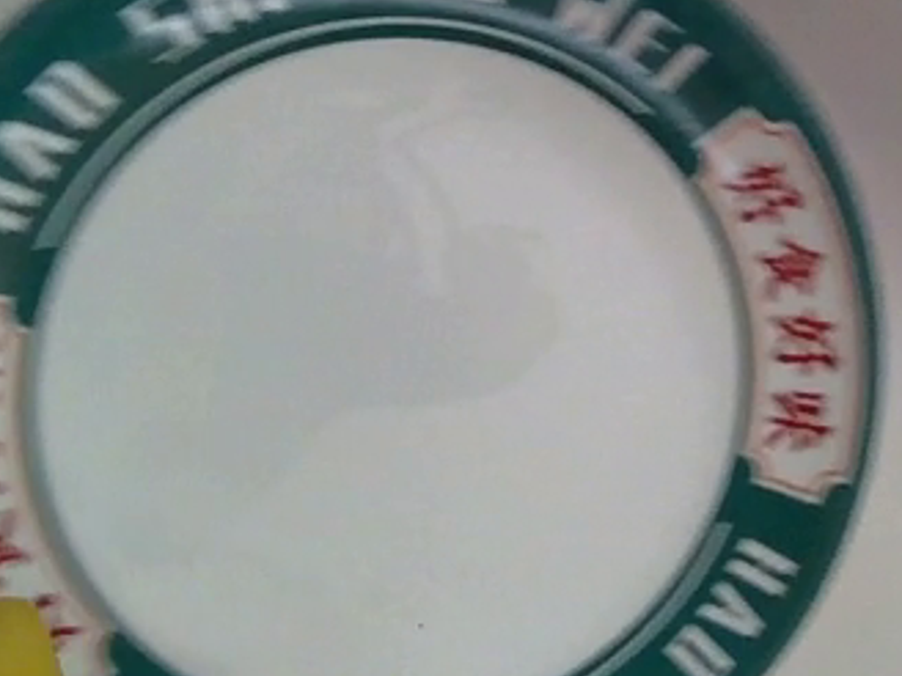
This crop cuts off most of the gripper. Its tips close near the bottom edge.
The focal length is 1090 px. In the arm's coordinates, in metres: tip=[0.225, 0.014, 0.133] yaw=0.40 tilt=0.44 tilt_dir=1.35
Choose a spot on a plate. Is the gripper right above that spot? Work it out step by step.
Plate: pixel (367, 325)
Where the gripper would land: (427, 387)
Error right in the image ≈ -0.010 m
Error up in the image ≈ 0.012 m
Image right, in the arm's axes = (cos(yaw), sin(yaw)) = (cos(0.40), sin(0.40)) = (0.921, 0.389)
Image up, in the arm's axes = (-sin(yaw), cos(yaw)) = (-0.389, 0.921)
Move = error right × image right + error up × image up = -0.010 × (0.921, 0.389) + 0.012 × (-0.389, 0.921) = (-0.014, 0.007) m
New position = tip + move = (0.225, 0.014) + (-0.014, 0.007) = (0.211, 0.021) m
Length of the move = √((-0.014)² + 0.007²) = 0.016 m
Lined up (within 0.02 m)? 0.016 < 0.02, so yes
